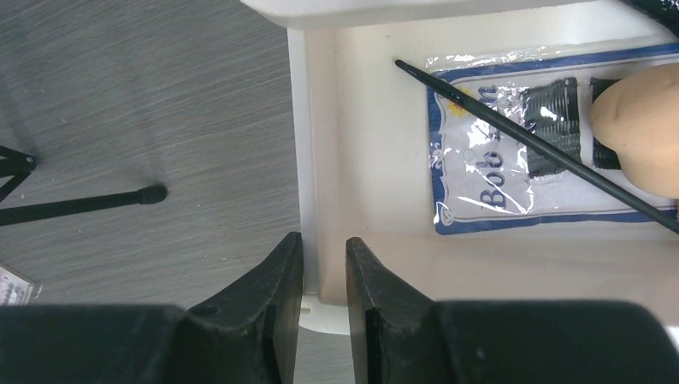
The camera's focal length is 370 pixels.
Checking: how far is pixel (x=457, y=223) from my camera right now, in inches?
approximately 7.6 inches
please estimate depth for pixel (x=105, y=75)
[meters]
approximately 0.361 meters
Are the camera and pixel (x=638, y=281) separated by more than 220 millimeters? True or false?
false
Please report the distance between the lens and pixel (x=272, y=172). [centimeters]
approximately 36.4 centimeters
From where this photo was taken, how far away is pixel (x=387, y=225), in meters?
approximately 0.198 meters
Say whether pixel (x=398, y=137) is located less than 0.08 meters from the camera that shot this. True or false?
false
